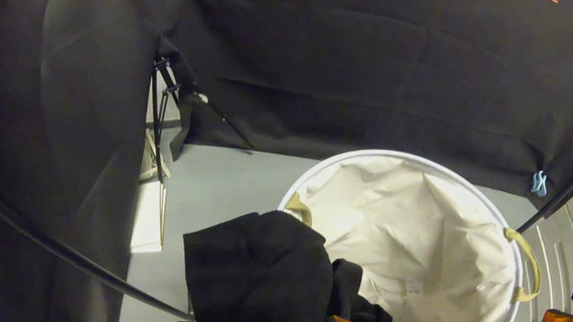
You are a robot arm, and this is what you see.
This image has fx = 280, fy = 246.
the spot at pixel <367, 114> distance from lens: 84.4 centimeters.
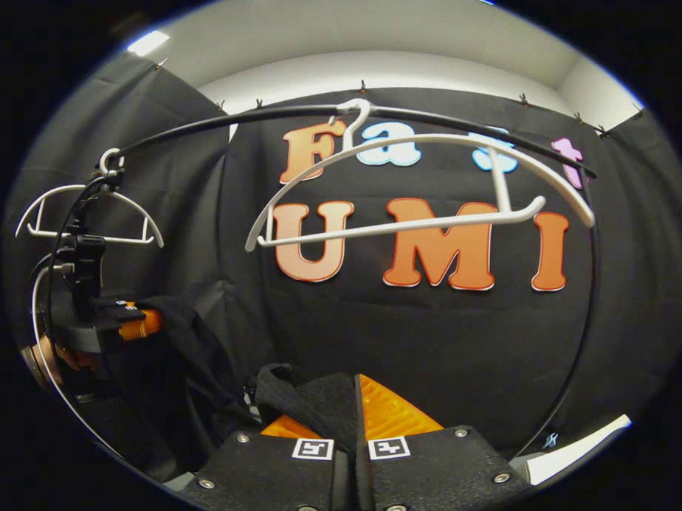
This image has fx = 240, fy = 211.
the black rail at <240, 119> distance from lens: 25.1 centimeters.
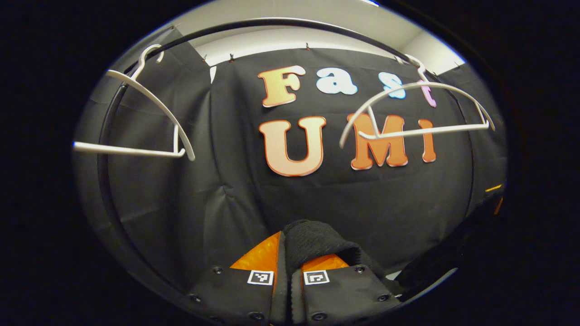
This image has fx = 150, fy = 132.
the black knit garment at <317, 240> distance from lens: 9.2 centimeters.
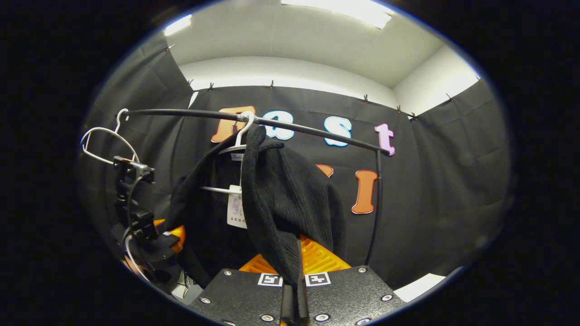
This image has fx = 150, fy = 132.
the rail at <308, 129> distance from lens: 33.5 centimeters.
